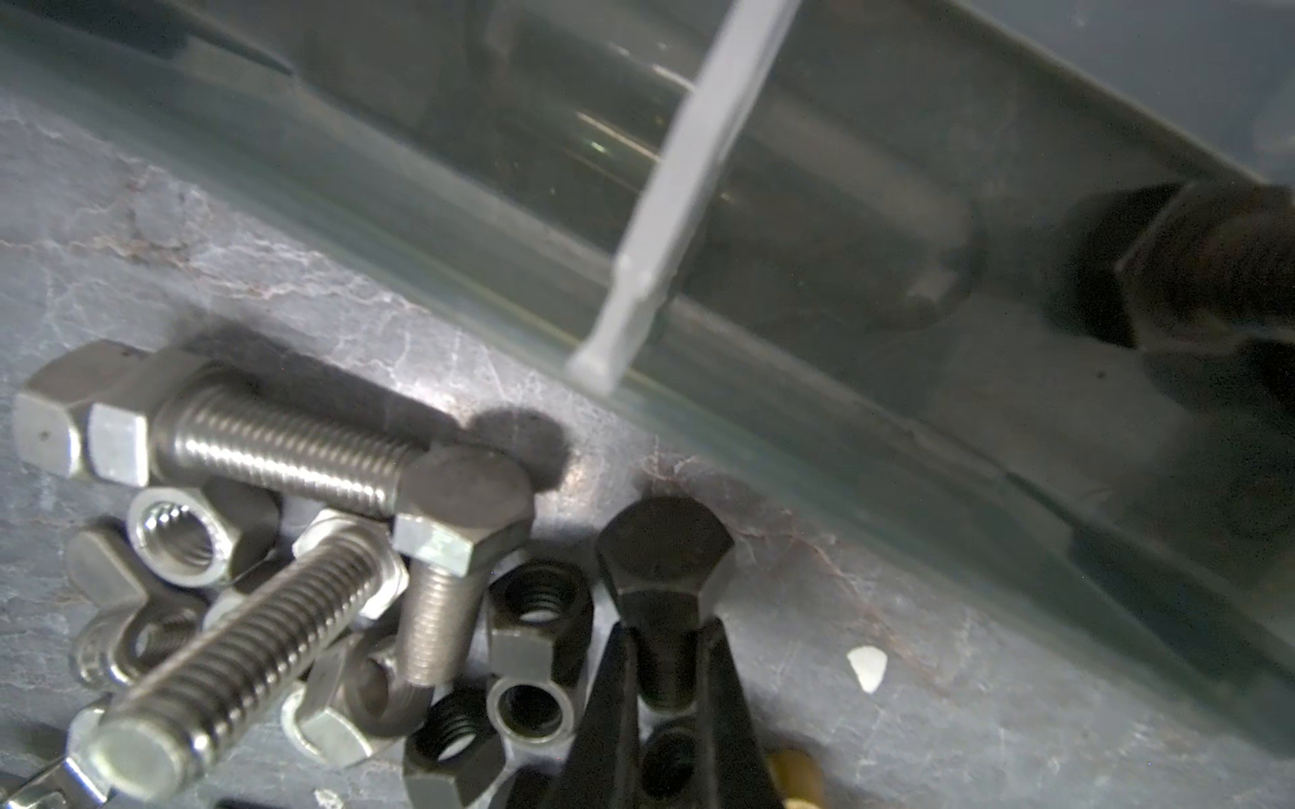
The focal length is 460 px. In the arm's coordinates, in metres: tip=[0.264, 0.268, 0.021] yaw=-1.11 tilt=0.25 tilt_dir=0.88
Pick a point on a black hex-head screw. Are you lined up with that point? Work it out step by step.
Black hex-head screw: at (662, 561)
Going straight down, the gripper lands at: (659, 651)
Error right in the image ~ 0.001 m
Error up in the image ~ 0.020 m
Image right, in the arm's axes = (cos(yaw), sin(yaw)) = (cos(-1.11), sin(-1.11)) = (0.445, -0.896)
Image up, in the arm's axes = (-sin(yaw), cos(yaw)) = (0.896, 0.445)
Move = error right * image right + error up * image up = 0.001 * (0.445, -0.896) + 0.020 * (0.896, 0.445) = (0.018, 0.008) m
New position = tip + move = (0.264, 0.268) + (0.018, 0.008) = (0.282, 0.276) m
Length of the move = sqrt(0.018**2 + 0.008**2) = 0.01970 m
Lined up (within 0.02 m)? 0.01970 < 0.02, so yes
